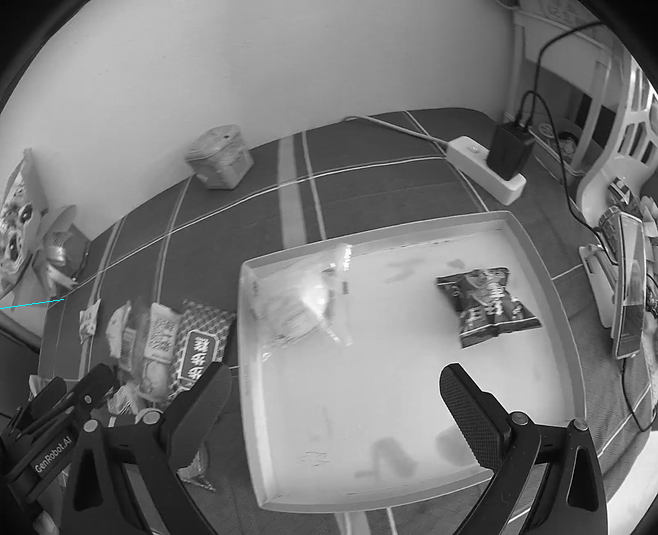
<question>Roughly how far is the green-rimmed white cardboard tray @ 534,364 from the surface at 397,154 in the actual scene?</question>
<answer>approximately 31.8 centimeters</answer>
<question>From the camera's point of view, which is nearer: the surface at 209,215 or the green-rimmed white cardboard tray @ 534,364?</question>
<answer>the green-rimmed white cardboard tray @ 534,364</answer>
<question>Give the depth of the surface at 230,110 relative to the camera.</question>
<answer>approximately 32.9 centimeters</answer>
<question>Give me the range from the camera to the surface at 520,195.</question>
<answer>approximately 25.9 centimeters</answer>
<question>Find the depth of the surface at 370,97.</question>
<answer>approximately 35.8 centimeters</answer>
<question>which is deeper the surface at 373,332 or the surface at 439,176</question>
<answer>the surface at 439,176</answer>
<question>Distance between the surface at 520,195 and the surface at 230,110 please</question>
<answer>approximately 47.4 centimeters</answer>
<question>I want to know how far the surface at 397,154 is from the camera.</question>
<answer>approximately 32.0 centimeters</answer>
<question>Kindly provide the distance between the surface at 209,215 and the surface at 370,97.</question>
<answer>approximately 34.5 centimeters</answer>
